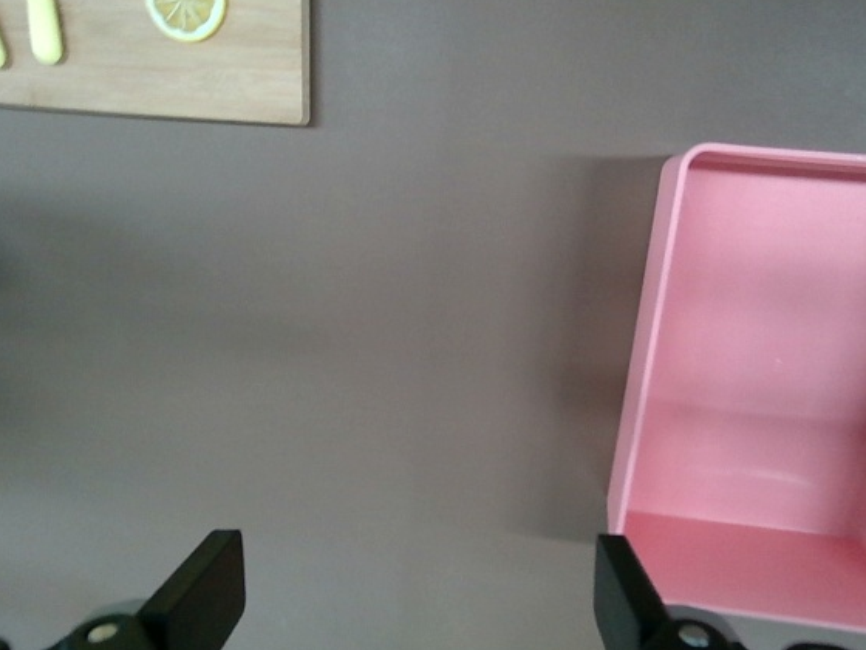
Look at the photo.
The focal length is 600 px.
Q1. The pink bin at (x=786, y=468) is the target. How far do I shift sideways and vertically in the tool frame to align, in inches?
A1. right 11.1 inches, then down 3.8 inches

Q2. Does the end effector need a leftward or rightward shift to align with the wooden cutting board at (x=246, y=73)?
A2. left

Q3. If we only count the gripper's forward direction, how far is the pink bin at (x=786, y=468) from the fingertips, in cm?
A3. 32.0 centimeters

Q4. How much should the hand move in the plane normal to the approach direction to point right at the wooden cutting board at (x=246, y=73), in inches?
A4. left 5.8 inches, then up 8.4 inches

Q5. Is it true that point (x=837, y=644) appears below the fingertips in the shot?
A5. yes

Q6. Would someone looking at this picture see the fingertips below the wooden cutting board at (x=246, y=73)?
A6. yes

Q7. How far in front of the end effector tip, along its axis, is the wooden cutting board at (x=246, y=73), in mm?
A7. 304 millimeters

